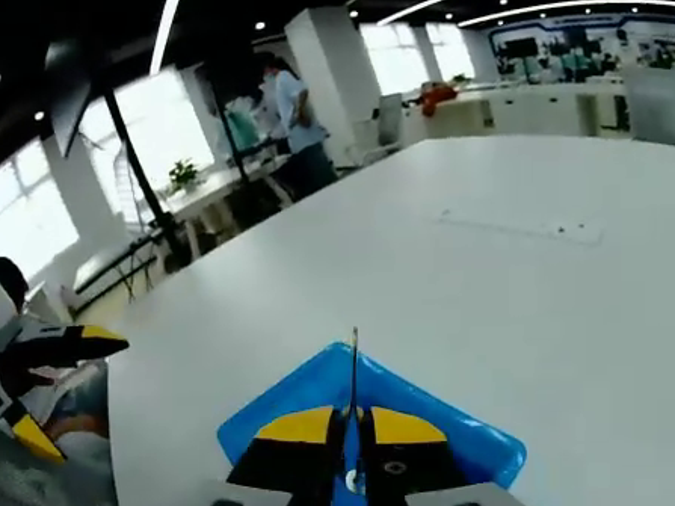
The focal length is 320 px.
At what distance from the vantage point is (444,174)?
2.235 ft

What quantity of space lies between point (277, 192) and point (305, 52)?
2350mm

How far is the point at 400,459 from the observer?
2.64 inches

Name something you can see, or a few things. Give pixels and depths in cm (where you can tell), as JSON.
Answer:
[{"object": "thin tweezers", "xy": [352, 373]}, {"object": "container", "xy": [465, 443], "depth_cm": 14.8}]

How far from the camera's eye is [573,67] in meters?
3.071

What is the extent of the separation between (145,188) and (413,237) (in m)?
0.763

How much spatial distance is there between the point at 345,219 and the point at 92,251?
13.468ft

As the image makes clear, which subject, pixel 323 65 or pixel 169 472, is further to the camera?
pixel 323 65

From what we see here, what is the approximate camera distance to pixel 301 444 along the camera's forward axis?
0.245 feet

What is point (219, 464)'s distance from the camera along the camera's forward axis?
0.217 meters

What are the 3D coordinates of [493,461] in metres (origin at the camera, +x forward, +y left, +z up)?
(0.130, -0.083, -0.113)

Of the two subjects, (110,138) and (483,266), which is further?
(110,138)

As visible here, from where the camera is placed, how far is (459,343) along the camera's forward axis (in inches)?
10.26

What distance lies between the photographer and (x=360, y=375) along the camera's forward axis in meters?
0.224

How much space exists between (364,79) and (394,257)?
3886 mm

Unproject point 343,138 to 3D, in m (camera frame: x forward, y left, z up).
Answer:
(3.698, -0.067, 1.390)

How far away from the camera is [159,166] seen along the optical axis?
356.9cm

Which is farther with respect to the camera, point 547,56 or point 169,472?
point 547,56
